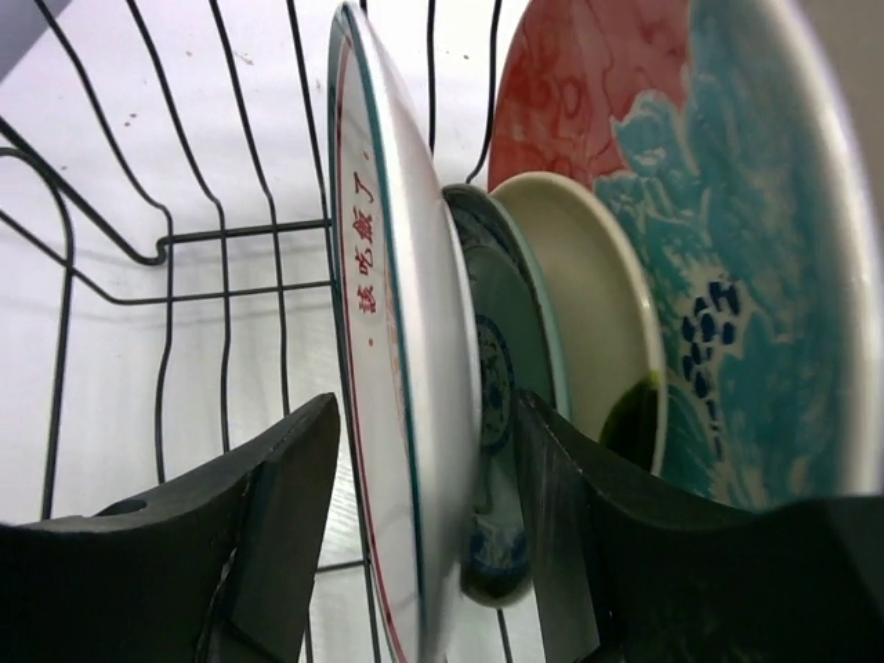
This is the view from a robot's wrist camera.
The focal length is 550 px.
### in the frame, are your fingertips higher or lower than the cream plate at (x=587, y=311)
lower

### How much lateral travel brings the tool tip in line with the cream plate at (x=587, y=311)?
right by 4.8 cm

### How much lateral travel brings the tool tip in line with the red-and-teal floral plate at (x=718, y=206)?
right by 6.7 cm

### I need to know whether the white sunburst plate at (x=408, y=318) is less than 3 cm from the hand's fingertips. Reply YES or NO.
NO

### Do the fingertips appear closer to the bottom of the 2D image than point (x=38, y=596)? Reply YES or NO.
NO

